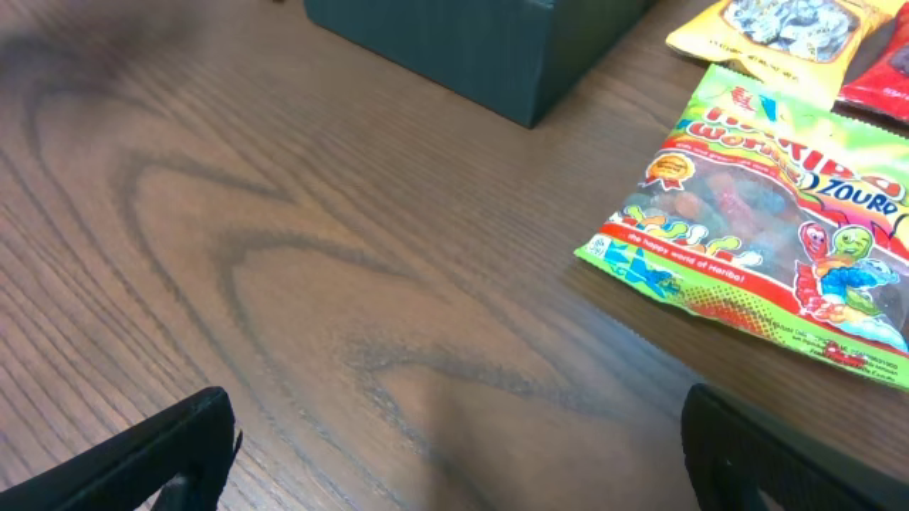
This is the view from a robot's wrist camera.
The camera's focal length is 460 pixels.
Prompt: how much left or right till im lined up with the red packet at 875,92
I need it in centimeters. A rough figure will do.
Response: right 26

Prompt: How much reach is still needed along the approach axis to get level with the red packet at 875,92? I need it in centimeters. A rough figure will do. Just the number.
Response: 23

